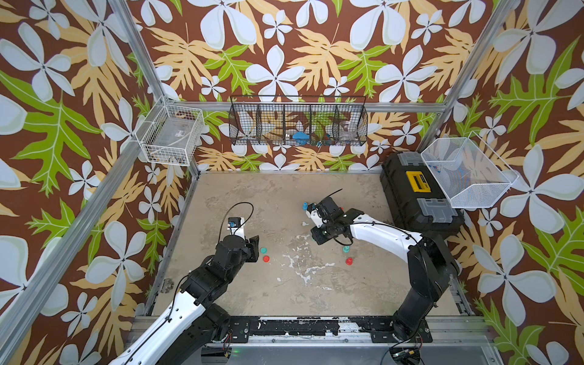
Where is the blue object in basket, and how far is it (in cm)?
(301, 137), 96.5 cm
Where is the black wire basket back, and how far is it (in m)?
(302, 121), 1.005 m
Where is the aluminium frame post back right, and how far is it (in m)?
(459, 92), 0.884 m
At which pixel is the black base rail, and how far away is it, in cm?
(239, 330), 75.8 cm
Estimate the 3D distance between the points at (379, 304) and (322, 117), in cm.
78.3
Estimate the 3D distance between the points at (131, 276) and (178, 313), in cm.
41.2
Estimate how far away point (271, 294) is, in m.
0.838
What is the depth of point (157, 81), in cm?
86.5
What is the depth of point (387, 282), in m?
0.866
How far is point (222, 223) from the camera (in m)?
0.540
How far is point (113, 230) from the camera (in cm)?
67.7
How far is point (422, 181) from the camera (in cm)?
95.6
